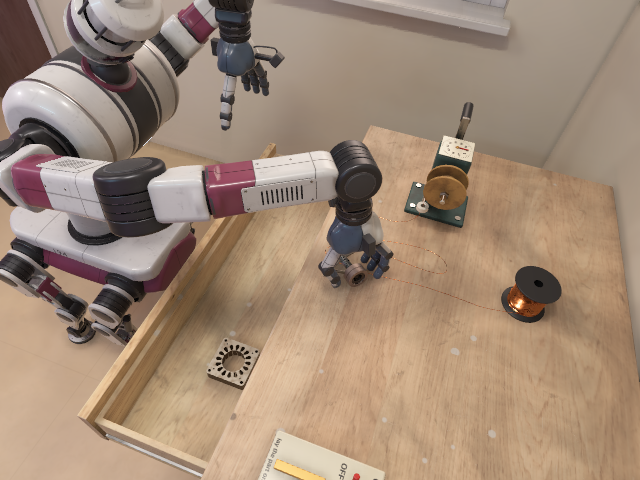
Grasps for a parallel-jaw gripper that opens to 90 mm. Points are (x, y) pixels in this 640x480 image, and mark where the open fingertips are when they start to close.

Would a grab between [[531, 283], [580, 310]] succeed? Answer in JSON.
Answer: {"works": false, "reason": "finger_hits_object"}

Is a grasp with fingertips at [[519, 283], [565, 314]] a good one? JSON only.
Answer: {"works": false, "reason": "finger_hits_object"}

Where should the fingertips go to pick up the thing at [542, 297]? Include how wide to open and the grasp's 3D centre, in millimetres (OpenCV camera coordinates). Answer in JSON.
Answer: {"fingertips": [[509, 278], [554, 308]], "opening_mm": 90, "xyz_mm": [386, 97, 794]}

